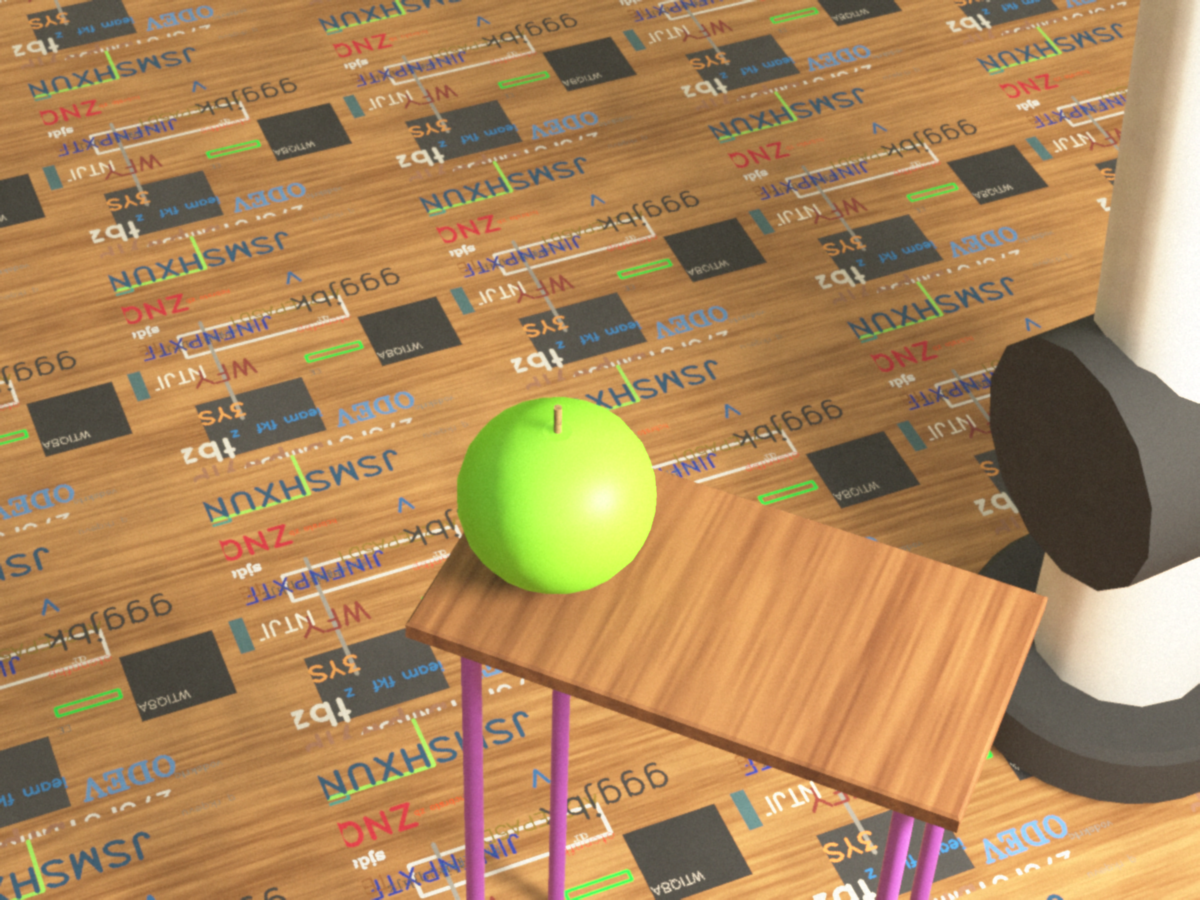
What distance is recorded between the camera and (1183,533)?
917 millimetres

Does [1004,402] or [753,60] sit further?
[753,60]

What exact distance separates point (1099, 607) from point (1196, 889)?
4.96 inches

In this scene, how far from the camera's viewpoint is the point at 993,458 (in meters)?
1.18

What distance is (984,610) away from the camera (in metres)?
0.77

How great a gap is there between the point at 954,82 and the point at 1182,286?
52.7cm

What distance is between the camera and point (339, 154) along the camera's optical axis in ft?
4.35

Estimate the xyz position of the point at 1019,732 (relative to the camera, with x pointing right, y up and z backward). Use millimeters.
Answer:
(178, -120, -1035)

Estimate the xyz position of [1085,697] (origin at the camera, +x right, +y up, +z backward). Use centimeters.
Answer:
(20.7, -10.5, -103.6)

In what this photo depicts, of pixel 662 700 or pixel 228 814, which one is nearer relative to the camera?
pixel 662 700

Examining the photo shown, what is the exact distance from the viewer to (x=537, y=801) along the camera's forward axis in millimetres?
1034

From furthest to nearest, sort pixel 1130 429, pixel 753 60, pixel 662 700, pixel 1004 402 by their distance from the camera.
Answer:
1. pixel 753 60
2. pixel 1004 402
3. pixel 1130 429
4. pixel 662 700

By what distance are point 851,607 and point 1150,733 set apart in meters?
0.31

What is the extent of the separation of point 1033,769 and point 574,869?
202 mm

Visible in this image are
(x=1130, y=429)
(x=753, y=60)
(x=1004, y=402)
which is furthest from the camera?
(x=753, y=60)

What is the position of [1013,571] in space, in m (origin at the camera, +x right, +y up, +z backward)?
(0.184, -0.054, -1.084)

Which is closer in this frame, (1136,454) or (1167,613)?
(1136,454)

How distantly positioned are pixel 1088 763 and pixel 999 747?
44 mm

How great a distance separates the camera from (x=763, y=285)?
126.2cm

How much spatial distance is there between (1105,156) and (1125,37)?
11.2cm

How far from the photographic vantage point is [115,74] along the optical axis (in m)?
1.37

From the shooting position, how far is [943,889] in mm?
1009

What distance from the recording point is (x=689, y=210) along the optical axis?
51.22 inches
